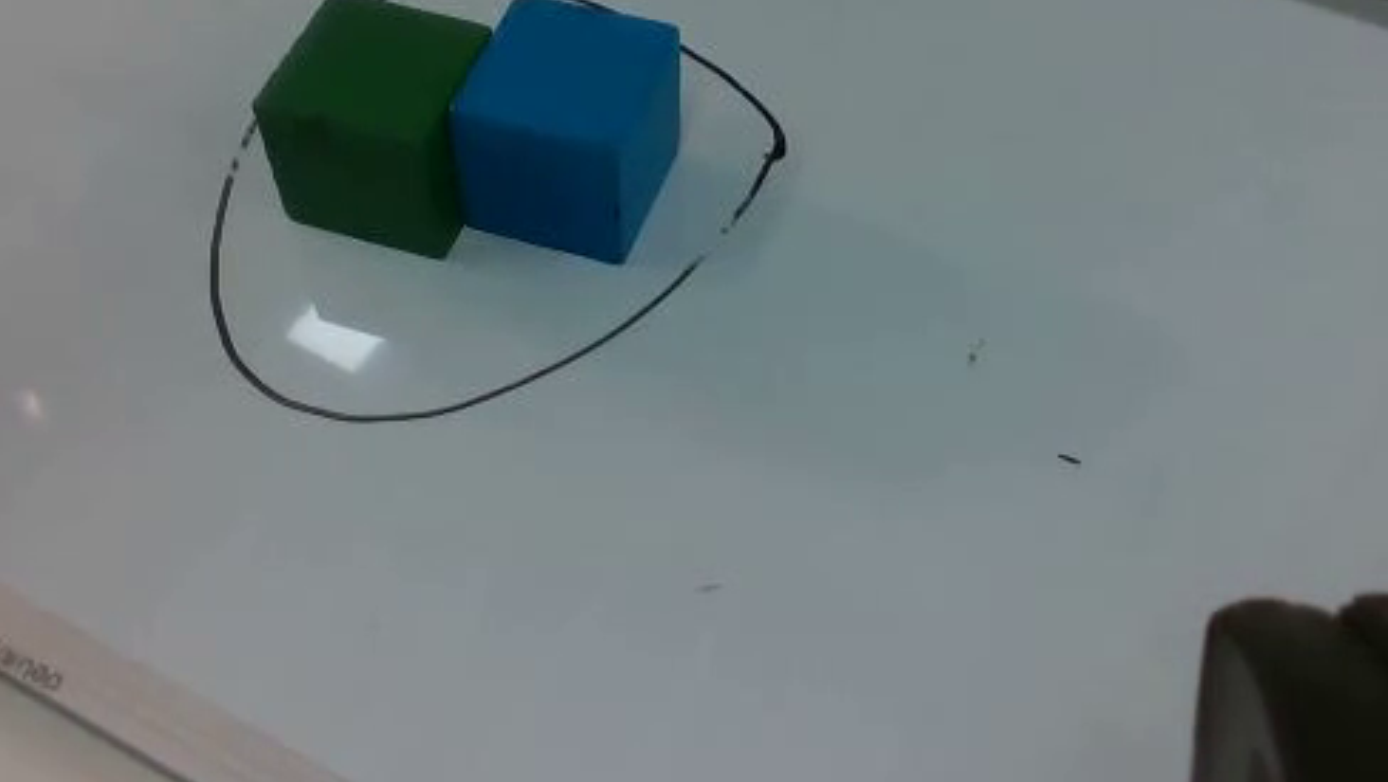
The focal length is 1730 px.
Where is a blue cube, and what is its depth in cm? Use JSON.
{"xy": [567, 103], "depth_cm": 45.9}
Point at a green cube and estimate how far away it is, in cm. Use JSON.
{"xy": [351, 115], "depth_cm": 45.8}
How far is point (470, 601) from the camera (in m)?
0.424
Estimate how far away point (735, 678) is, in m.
0.409
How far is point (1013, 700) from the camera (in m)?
0.406
